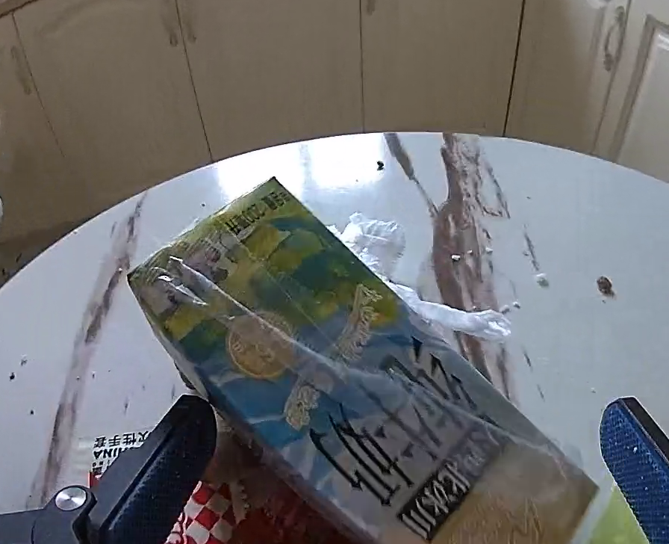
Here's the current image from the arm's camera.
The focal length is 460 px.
Depth estimate for point (574, 393), please. Tell me briefly.
Point (574, 393) lies at roughly 14.5 centimetres from the camera.
For this image, is point (371, 265) less than 10 centimetres away from the camera? Reply YES or NO.
NO
Who's farther from the camera here, point (582, 435) or point (591, 134)? Tell me briefly.
In this photo, of point (582, 435) and point (591, 134), the more distant one is point (591, 134).
From the camera, how far is point (568, 28)? Tell me briefly.
Looking through the camera, point (568, 28) is about 82.0 centimetres away.
How far is point (582, 435) away from point (56, 461)? Tell me briefly.
From point (582, 435) to point (56, 461) it is 19.4 centimetres.
